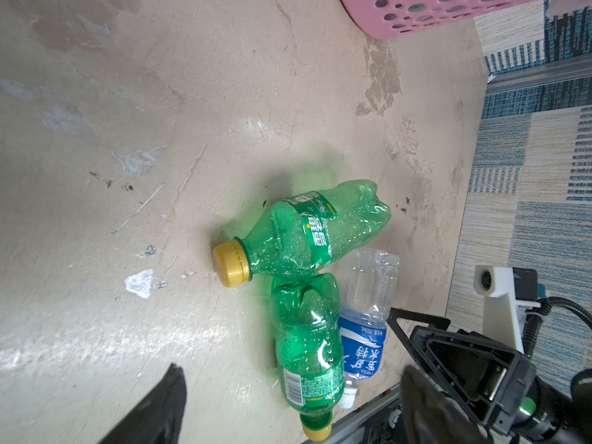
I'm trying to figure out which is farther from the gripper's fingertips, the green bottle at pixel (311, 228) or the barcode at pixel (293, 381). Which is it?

The barcode.

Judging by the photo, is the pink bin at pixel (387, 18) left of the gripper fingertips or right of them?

Right.

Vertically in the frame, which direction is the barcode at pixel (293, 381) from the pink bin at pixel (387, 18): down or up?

Down.

